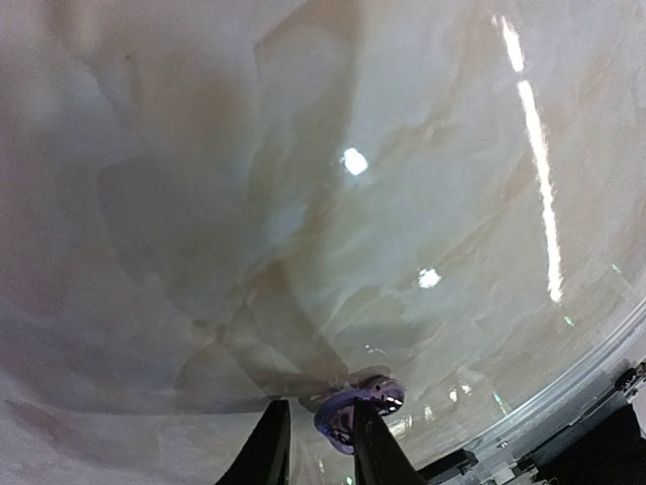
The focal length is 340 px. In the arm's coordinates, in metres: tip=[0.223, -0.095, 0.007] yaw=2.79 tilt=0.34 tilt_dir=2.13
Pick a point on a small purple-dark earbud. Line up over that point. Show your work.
Small purple-dark earbud: at (383, 390)
Where the gripper would land: (315, 396)
Gap right in the image ≈ 0.021 m
Gap up in the image ≈ -0.003 m
Image right, in the arm's axes = (cos(yaw), sin(yaw)) = (cos(2.79), sin(2.79)) = (-0.939, 0.344)
Image up, in the arm's axes = (-sin(yaw), cos(yaw)) = (-0.344, -0.939)
Move = gap right · image right + gap up · image up = 0.021 · (-0.939, 0.344) + (-0.003) · (-0.344, -0.939) = (-0.019, 0.010) m
Goal = tip + move = (0.223, -0.095) + (-0.019, 0.010) = (0.204, -0.085) m
Length of the move = √((-0.019)² + 0.010²) = 0.021 m
Already lined up (within 0.02 m)? 0.021 ≥ 0.02, so no
